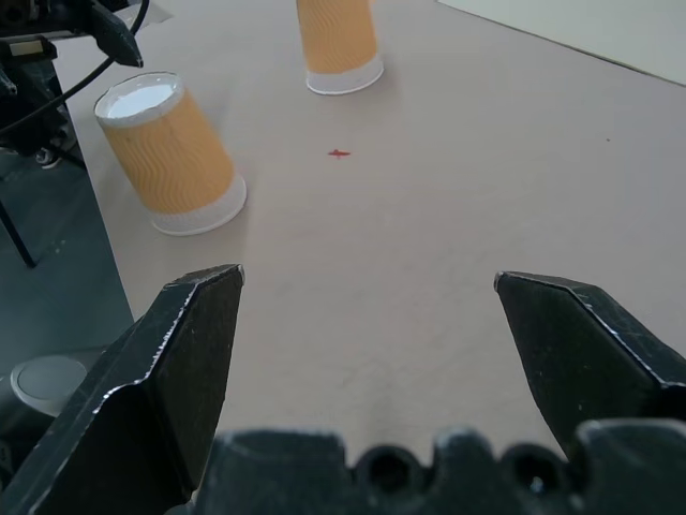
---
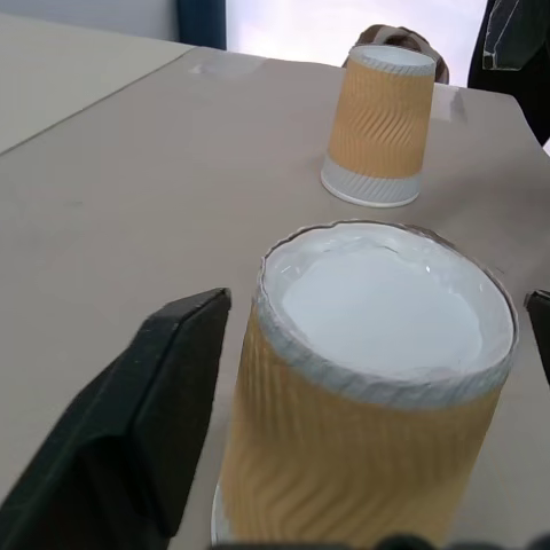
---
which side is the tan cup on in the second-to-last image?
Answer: left
